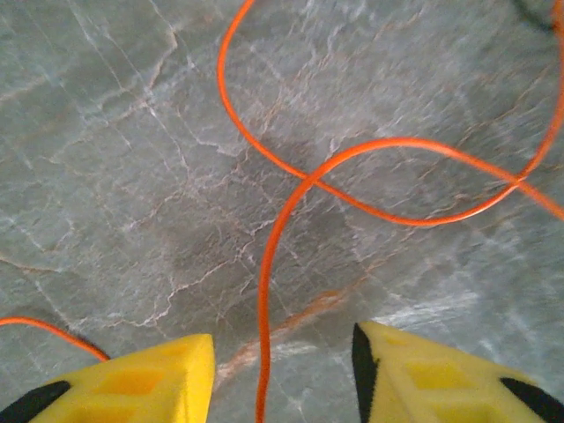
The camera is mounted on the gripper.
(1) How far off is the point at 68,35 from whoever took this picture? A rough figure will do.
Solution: 0.10 m
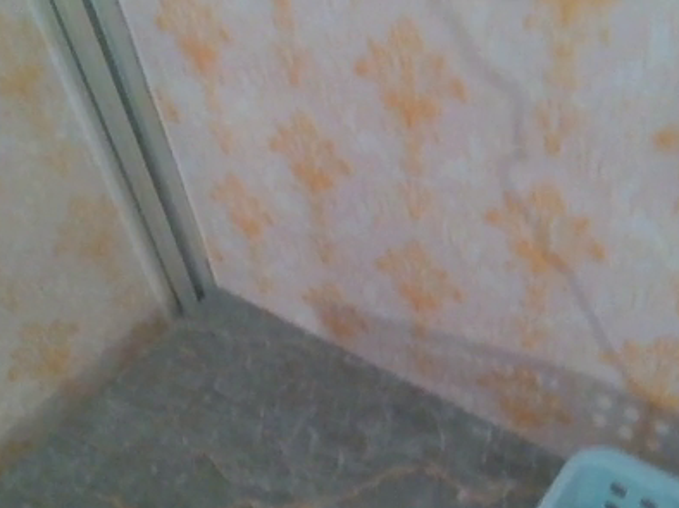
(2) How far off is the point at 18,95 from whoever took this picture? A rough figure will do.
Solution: 0.42 m
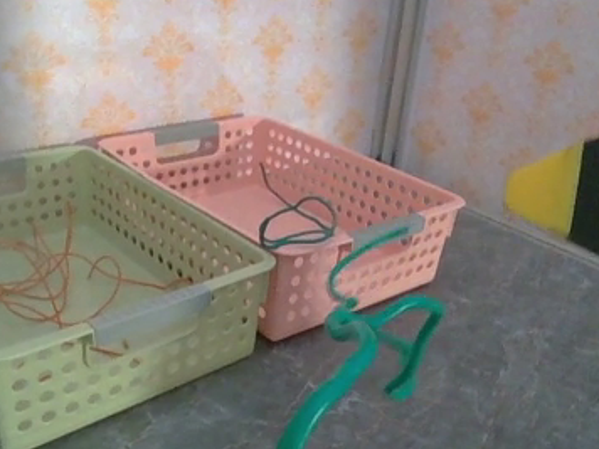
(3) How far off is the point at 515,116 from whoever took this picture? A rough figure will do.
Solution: 0.82 m
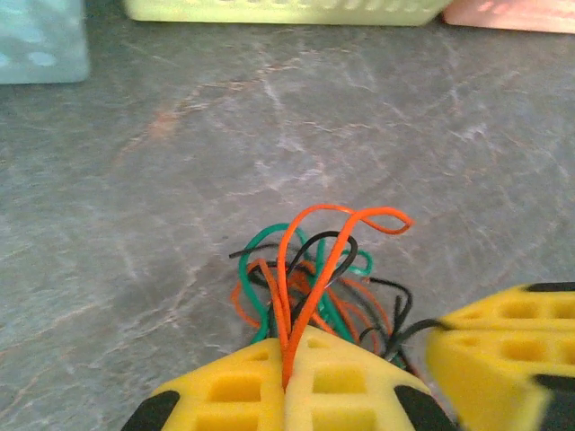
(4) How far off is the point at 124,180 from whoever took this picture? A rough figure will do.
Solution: 0.16 m
